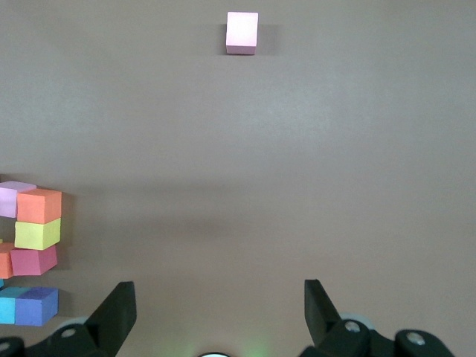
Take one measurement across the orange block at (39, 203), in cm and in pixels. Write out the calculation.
Actual span ≈ 7.7 cm
Edges: (39, 189), (39, 223)
Apparent span = 223 - 189 = 34 px
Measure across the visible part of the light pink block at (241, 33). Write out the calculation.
Actual span ≈ 5.7 cm
Edges: (227, 32), (256, 34)
Apparent span = √((256 - 227)² + (34 - 32)²) = 29 px
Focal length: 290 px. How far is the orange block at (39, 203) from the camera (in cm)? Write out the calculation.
Depth = focal length × actual span / apparent span = 290 × 7.7 / 34 = 65.7 cm
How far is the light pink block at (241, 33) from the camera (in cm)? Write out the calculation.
Depth = focal length × actual span / apparent span = 290 × 5.7 / 29 = 57.0 cm
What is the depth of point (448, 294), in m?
0.68
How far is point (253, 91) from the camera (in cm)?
62.5
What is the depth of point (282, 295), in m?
0.69
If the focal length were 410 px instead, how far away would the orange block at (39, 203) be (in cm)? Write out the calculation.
Depth = focal length × actual span / apparent span = 410 × 7.7 / 34 = 92.9 cm
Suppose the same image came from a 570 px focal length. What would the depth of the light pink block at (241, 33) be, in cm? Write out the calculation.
Depth = focal length × actual span / apparent span = 570 × 5.7 / 29 = 112.0 cm
